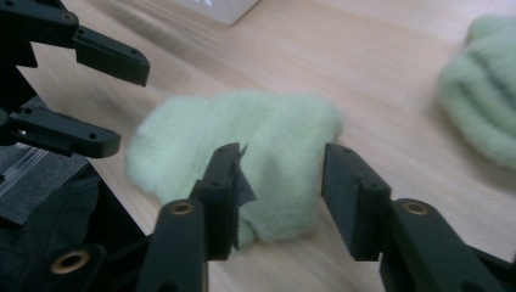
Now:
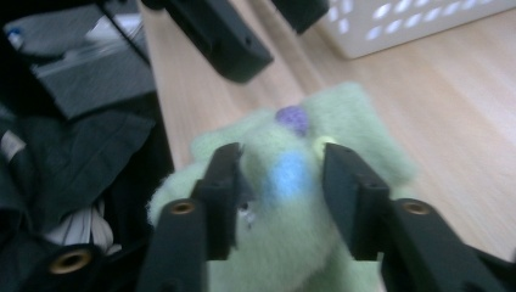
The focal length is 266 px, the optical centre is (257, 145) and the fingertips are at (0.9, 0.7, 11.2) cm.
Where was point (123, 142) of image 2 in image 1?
[76, 210]
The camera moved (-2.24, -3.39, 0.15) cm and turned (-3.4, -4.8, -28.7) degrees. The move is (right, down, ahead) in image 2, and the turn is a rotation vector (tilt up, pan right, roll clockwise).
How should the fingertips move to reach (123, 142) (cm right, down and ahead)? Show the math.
In image 1: (76, 210)
Lens distortion: small
With the camera's turn undone = (76, 210) rotated by (3.4, 4.8, 28.7) degrees = (102, 107)
Shift in y = 107 - 142 = -35 px
Pixels from centre = 107 - 145 = -38 px
Depth = (focal length × move down - pixels from centre × move ahead) / shift = (266 × (-3.39) - (-38) × 0.15) / (-35) = (-901.74 - (-5.7)) / (-35) = -896.04 / (-35) = 25.6 cm
Right of the camera = (x - centre x) × depth / focal length = (123 - 257) × 25.6 / 266 = -12.9 cm
Down from the camera = (y - centre y) × depth / focal length = (142 - 145) × 25.6 / 266 = -0.3 cm
Offset = (right, down, depth) - fingertips = (-12.9, -0.3, 25.6) - (0.9, 0.7, 11.2) = (-13.8, -1.0, 14.4) cm
Would the fingertips close on that exact spot? no
